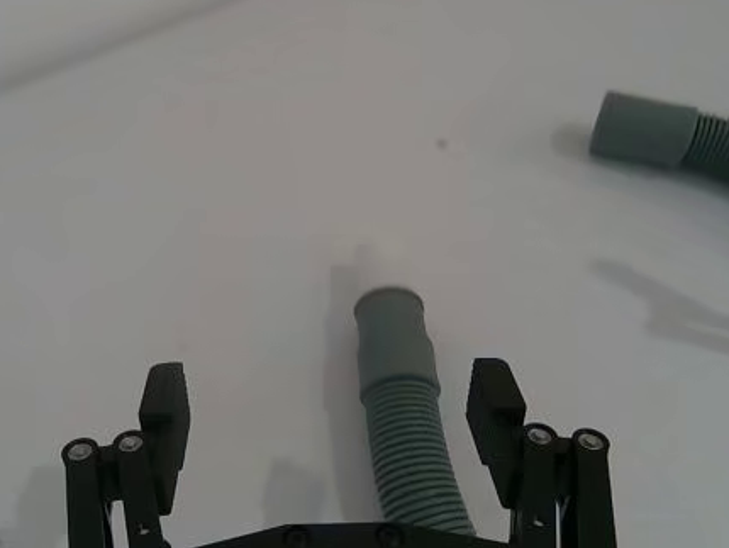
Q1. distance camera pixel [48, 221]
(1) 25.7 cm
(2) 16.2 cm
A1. (1)

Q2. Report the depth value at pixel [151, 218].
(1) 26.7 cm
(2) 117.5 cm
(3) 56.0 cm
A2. (1)

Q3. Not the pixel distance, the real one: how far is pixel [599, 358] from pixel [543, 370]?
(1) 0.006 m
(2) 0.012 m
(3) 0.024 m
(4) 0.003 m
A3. (3)

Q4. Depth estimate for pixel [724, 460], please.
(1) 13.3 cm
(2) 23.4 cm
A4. (2)

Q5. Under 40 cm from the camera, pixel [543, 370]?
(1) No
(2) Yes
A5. (2)

